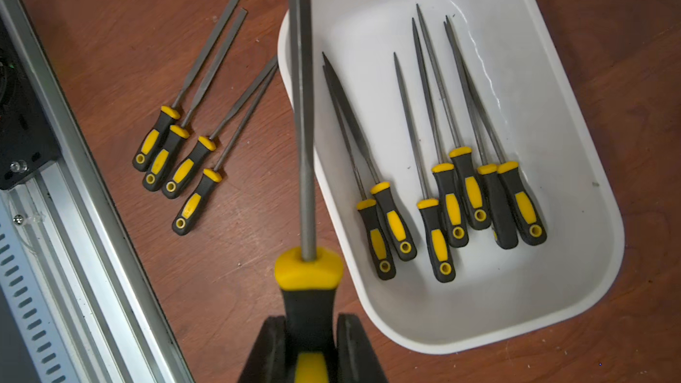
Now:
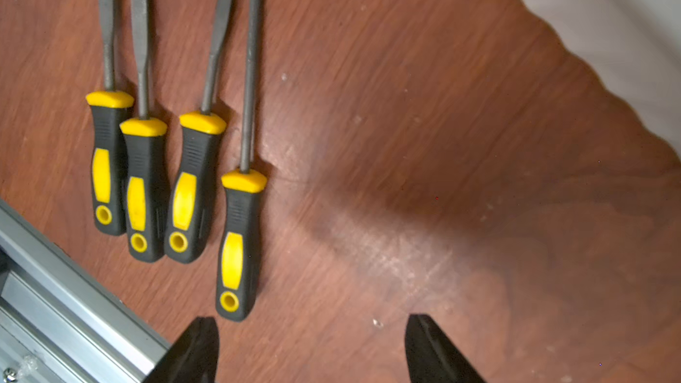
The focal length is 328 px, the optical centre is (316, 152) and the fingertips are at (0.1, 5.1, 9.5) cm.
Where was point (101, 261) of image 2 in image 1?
[117, 179]
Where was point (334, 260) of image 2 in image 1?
[233, 227]
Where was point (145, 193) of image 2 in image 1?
[166, 159]
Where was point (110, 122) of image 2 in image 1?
[166, 122]
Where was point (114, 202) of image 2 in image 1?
[148, 156]
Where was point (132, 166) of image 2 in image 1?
[166, 144]
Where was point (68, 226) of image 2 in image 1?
[109, 154]
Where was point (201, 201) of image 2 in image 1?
[190, 174]
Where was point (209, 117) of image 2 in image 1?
[210, 142]
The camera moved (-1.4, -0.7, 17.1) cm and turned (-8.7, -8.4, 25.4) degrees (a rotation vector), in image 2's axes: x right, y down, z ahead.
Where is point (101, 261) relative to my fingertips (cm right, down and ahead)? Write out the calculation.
Same point in image 1: (117, 179)
Lens distortion: small
With the camera's turn undone = (117, 179) rotated by (8.7, 8.4, -25.4) degrees = (197, 196)
Parallax in x = 197 − 101 = 96 px
Pixels from centre = 197 − 316 = -119 px
Depth = (focal length × move right − pixels from centre × move ahead) / parallax = (328 × (-1.4) − (-119) × 17.1) / 96 = (-459.2 − (-2034.9)) / 96 = 1575.7 / 96 = 16.4 cm
Right of the camera ≈ -10.8 cm
Down from the camera ≈ 5.1 cm
Offset = (right, down, depth) − fingertips = (-10.8, 5.1, 16.4) − (0.1, 5.1, 9.5) = (-10.9, 0.0, 6.9) cm
Between the fingers? no
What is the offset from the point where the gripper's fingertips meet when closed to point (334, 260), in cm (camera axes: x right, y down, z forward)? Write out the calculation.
Same point in image 1: (233, 227)
Lens distortion: small
With the camera's turn undone = (233, 227) rotated by (8.7, 8.4, -25.4) degrees = (310, 193)
Parallax in y = 193 − 260 = -67 px
Pixels from centre = 193 − 152 = 41 px
Depth = (focal length × move down − pixels from centre × move ahead) / parallax = (328 × (-0.7) − 41 × 17.1) / (-67) = (-229.6 − 701.1) / (-67) = -930.7 / (-67) = 13.9 cm
Right of the camera ≈ 0.7 cm
Down from the camera ≈ 4.3 cm
Offset = (right, down, depth) − fingertips = (0.7, 4.3, 13.9) − (0.1, 5.1, 9.5) = (0.6, -0.8, 4.4) cm
Between the fingers? no
